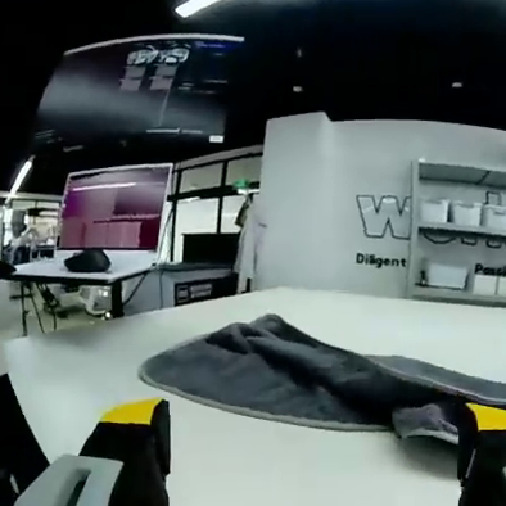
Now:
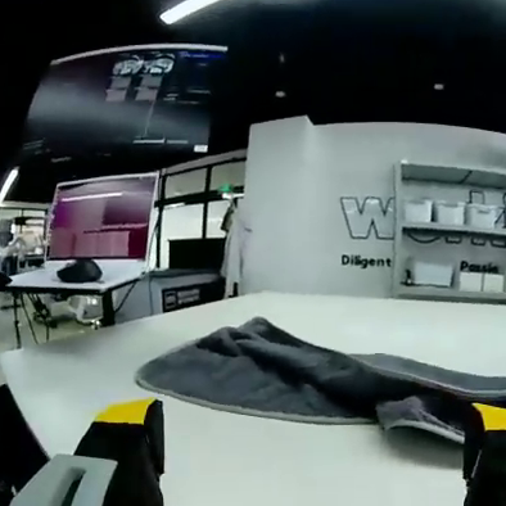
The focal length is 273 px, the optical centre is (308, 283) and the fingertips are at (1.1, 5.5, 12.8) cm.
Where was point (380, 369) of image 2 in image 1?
[398, 372]
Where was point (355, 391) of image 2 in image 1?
[372, 395]
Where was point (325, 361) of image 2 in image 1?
[340, 362]
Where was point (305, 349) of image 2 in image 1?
[319, 349]
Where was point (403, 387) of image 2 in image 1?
[423, 393]
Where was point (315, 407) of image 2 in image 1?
[327, 411]
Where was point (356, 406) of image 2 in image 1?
[372, 412]
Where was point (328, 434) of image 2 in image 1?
[339, 441]
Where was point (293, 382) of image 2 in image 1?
[306, 383]
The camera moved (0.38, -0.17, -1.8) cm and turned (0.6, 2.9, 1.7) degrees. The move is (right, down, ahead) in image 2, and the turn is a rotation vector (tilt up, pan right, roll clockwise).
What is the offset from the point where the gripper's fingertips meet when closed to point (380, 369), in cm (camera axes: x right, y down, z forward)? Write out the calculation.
Same point in image 1: (398, 372)
Lens distortion: small
Without the rotation = (398, 372) rotated by (-0.6, -2.9, -1.7) degrees = (386, 371)
Shift in x = 386 - 380 = 6 px, too small to triangulate
Estimated depth ≈ 26.2 cm
Right of the camera ≈ 7.4 cm
Down from the camera ≈ 8.8 cm
Offset = (right, down, depth) - fingertips = (7.4, 8.8, 26.2) - (1.1, 5.5, 12.8) = (6.3, 3.3, 13.4) cm
Between the fingers? no
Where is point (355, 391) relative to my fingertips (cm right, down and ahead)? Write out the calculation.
Same point in image 1: (372, 395)
Lens distortion: too large to triangulate
Estimated depth ≈ 26.5 cm
Right of the camera ≈ 4.8 cm
Down from the camera ≈ 11.2 cm
Offset = (right, down, depth) - fingertips = (4.8, 11.2, 26.5) - (1.1, 5.5, 12.8) = (3.7, 5.7, 13.7) cm
Between the fingers? no
